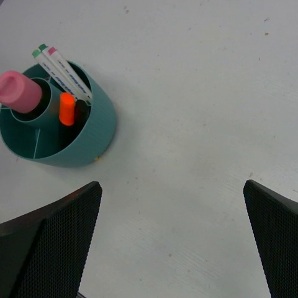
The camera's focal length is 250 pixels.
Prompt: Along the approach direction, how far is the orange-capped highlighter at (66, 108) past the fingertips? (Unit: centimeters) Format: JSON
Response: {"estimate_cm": 14.8}

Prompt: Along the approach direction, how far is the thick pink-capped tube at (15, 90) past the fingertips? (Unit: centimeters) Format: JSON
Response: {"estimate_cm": 14.5}

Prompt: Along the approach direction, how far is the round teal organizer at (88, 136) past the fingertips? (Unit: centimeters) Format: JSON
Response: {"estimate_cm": 14.1}

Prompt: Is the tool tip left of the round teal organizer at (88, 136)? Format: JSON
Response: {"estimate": false}

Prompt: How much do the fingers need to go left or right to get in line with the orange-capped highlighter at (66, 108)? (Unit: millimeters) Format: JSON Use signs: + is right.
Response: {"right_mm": -130}

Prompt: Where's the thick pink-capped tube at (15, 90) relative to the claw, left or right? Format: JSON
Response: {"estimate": "left"}

